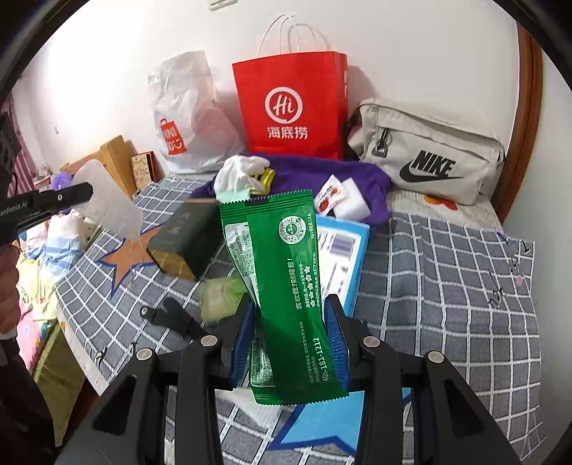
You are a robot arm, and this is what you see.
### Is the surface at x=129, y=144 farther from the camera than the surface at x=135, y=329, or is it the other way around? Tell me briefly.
The surface at x=129, y=144 is the farther one.

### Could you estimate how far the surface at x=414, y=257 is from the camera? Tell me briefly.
Maybe 27.8 centimetres.

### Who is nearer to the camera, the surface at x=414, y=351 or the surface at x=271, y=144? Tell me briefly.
The nearer one is the surface at x=414, y=351.

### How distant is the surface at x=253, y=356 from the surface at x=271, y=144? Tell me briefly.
~47.8 centimetres

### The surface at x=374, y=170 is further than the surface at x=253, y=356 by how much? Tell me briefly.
About 29.7 centimetres.

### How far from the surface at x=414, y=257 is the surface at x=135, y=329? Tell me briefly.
That's roughly 41.3 centimetres.

